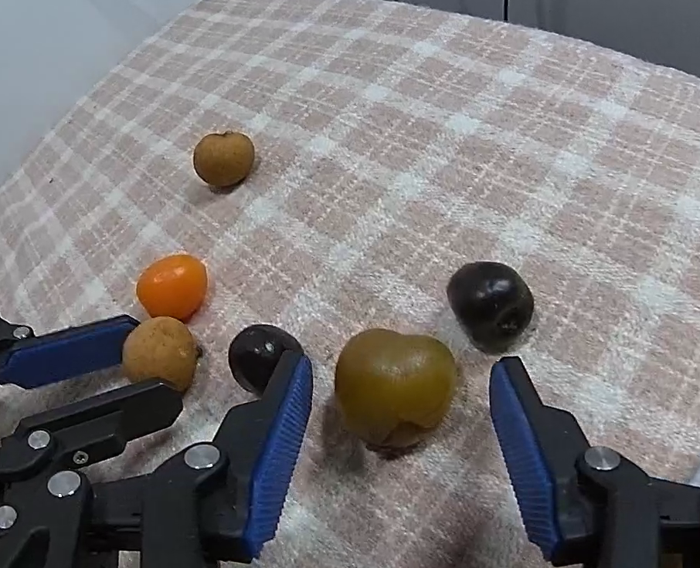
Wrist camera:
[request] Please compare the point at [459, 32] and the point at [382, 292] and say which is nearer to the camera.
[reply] The point at [382, 292], it seems.
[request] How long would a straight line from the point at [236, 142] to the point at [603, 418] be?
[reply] My estimate is 0.176 m.
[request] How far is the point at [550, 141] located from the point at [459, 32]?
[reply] Roughly 0.092 m in a straight line.
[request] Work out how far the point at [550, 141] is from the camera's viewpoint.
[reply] Around 0.166 m.
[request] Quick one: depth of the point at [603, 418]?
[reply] Looks like 0.116 m.
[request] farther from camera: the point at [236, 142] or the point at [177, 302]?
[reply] That would be the point at [236, 142].
